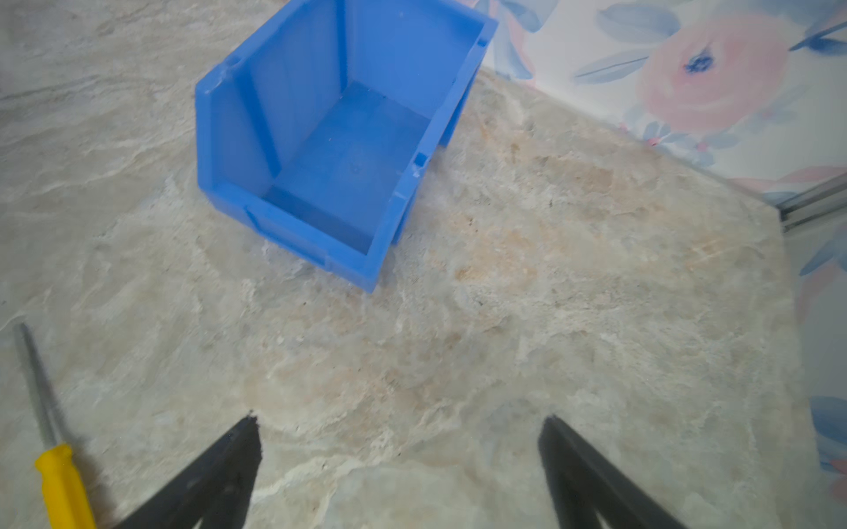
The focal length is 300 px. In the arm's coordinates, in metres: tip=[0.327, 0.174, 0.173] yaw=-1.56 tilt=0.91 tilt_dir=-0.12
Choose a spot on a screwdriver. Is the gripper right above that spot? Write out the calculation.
Screwdriver: at (69, 509)
Going straight down, the gripper lands at: (387, 421)
Error right in the image ≈ -0.195 m
Error up in the image ≈ -0.046 m
Image right, in the arm's axes = (cos(yaw), sin(yaw)) = (cos(-1.56), sin(-1.56)) = (0.011, -1.000)
Image up, in the arm's axes = (-sin(yaw), cos(yaw)) = (1.000, 0.011)
Move = error right · image right + error up · image up = -0.195 · (0.011, -1.000) + (-0.046) · (1.000, 0.011) = (-0.048, 0.194) m
Target = tip + move = (0.327, 0.174) + (-0.048, 0.194) = (0.279, 0.368) m
Length of the move = √((-0.048)² + 0.194²) = 0.200 m
Lined up (within 0.02 m)? 0.200 ≥ 0.02, so no
